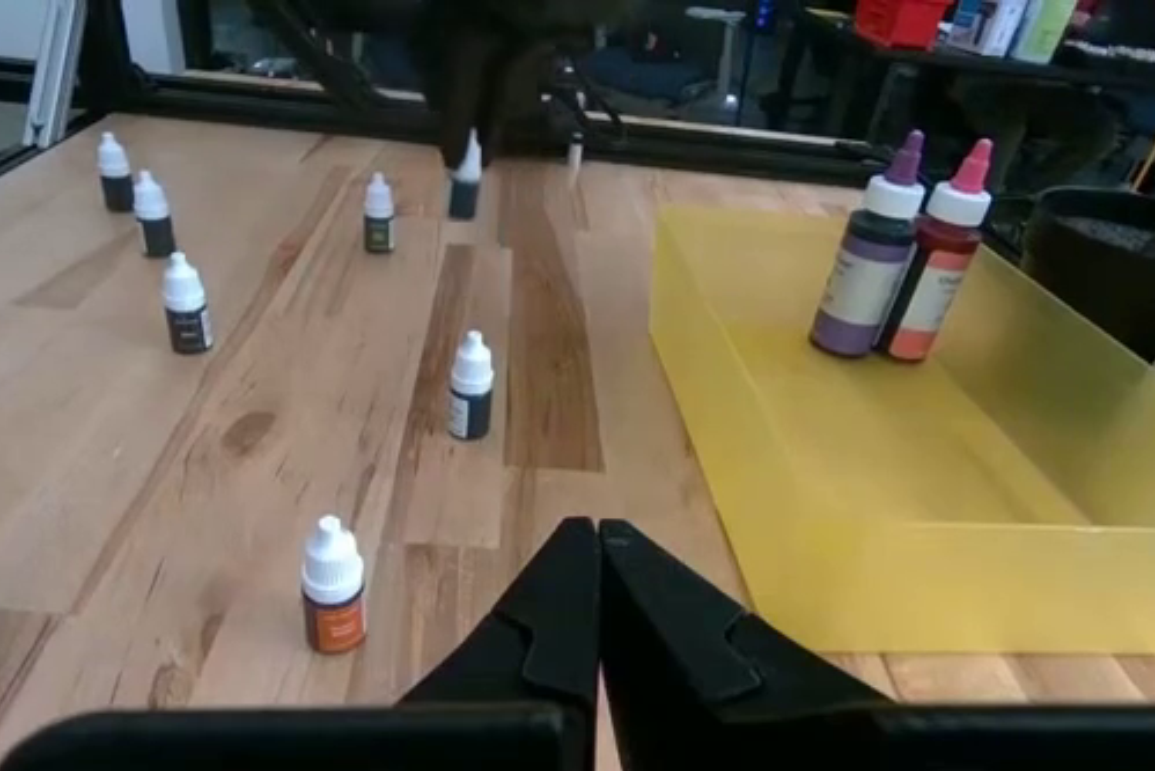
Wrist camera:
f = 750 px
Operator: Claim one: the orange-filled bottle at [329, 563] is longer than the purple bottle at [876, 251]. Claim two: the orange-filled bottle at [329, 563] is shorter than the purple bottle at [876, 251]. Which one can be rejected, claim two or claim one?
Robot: claim one
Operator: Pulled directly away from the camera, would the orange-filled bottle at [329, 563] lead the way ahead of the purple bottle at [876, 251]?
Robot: no
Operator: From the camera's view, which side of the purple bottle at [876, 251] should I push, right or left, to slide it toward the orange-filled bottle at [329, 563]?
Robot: right
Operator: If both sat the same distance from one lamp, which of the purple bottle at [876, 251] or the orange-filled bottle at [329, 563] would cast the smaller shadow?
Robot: the orange-filled bottle
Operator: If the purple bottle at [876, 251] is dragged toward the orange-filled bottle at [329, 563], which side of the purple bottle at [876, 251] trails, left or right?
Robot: right
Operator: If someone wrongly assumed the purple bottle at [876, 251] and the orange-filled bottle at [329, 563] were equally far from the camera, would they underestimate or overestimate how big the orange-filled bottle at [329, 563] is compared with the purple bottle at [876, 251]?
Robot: overestimate
